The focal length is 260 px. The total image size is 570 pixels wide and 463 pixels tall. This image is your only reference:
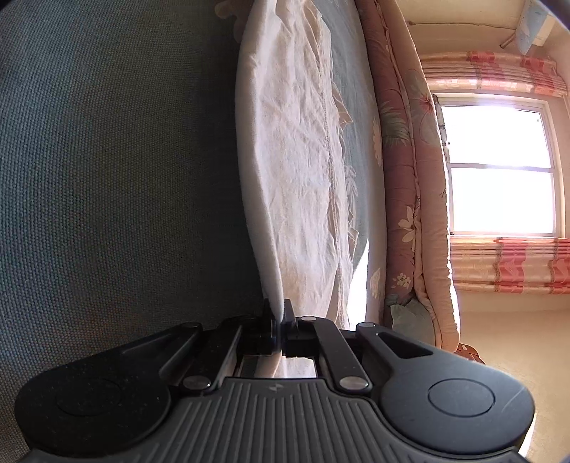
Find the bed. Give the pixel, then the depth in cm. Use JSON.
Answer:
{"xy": [402, 177], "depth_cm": 75.9}

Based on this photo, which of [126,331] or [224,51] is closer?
[126,331]

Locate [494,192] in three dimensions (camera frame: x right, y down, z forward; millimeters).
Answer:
(2033, -470, 1820)

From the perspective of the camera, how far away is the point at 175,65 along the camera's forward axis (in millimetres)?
101

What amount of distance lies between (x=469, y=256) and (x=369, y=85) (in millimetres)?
1917

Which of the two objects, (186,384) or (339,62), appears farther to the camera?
(339,62)

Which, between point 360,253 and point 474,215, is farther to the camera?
point 474,215

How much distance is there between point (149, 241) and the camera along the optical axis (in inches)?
3.88

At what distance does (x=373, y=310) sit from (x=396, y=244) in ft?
0.989

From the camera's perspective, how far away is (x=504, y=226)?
177.8 cm

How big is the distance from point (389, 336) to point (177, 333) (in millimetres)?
72

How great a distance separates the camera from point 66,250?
67 millimetres

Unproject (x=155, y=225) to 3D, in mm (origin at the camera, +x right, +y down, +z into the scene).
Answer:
(-48, -7, 101)

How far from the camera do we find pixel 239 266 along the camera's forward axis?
5.81 inches

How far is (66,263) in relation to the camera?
0.220 ft

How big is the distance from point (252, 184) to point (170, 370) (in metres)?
0.080

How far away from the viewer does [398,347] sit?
76 millimetres

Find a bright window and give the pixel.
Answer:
(499, 167)

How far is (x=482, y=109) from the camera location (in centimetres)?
177.3
